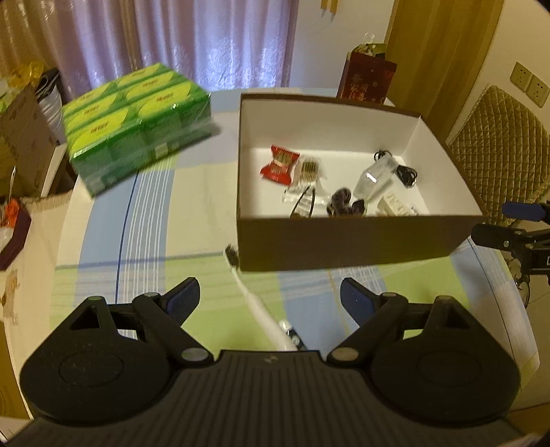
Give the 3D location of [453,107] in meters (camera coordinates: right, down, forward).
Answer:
(0.738, -0.448, 0.762)

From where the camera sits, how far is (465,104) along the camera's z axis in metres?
0.739

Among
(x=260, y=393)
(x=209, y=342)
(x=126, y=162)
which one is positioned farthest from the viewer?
(x=126, y=162)

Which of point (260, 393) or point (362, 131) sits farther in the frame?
point (362, 131)

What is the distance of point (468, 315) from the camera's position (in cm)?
6.8

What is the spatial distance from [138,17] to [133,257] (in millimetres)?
1272

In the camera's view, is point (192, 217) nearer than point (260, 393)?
No

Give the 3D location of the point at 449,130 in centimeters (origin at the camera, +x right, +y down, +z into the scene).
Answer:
(77.7, -38.5, 86.7)

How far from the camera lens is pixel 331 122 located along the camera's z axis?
0.418m

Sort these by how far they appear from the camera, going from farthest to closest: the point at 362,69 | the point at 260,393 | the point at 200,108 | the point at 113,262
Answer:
the point at 362,69 > the point at 200,108 > the point at 113,262 > the point at 260,393

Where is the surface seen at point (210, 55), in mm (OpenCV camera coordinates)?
(-336, -919, 1205)

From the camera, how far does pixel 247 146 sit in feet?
1.485

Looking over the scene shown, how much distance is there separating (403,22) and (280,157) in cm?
57.0

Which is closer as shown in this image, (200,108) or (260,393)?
(260,393)

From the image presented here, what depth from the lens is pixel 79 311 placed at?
7.1 cm

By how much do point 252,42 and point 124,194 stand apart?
1245mm

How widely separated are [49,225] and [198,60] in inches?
45.19

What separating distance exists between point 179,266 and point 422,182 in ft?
1.443

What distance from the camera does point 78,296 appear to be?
0.272 m

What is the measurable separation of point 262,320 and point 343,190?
0.707 feet

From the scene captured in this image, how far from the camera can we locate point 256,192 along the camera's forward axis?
400mm

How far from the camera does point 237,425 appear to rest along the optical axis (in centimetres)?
3.7

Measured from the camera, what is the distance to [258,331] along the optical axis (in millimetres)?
279
